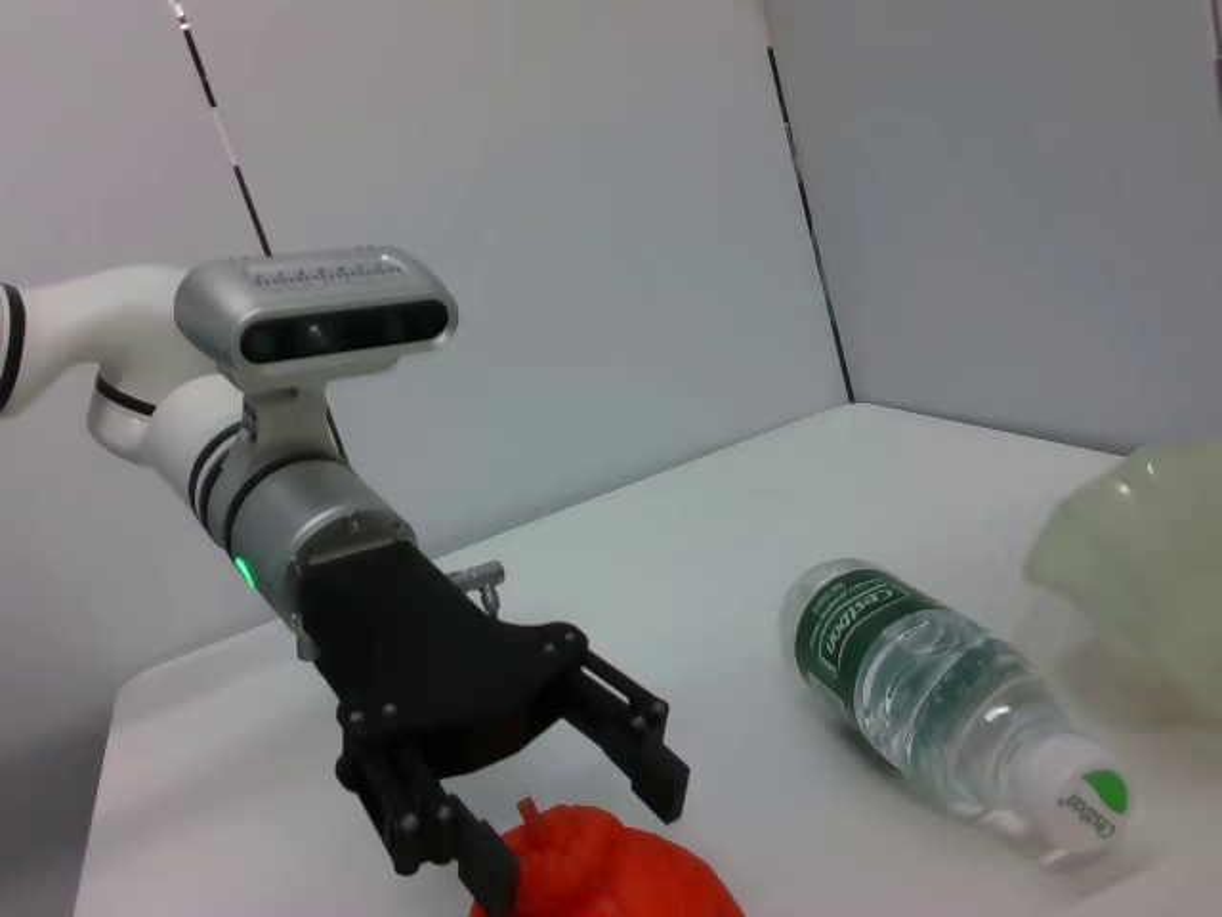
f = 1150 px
Operator: Want the bottle at (948, 702) farther from the image centre? Push it from which side, right or left?
[1] right
[2] left
Robot: 2
Operator: If each were laid down on its own shelf, which would need the longer shelf, the white cap at (1066, 784) or the bottle at (948, 702)?
[1] the white cap
[2] the bottle
Robot: 2
Operator: Which edge of the photo, right or left, is the white cap at (1066, 784) nearer to?
[1] left
[2] right
Robot: 2
Operator: Which would need the larger protective sleeve, the white cap at (1066, 784) or the bottle at (948, 702)?
[1] the white cap
[2] the bottle
Robot: 2
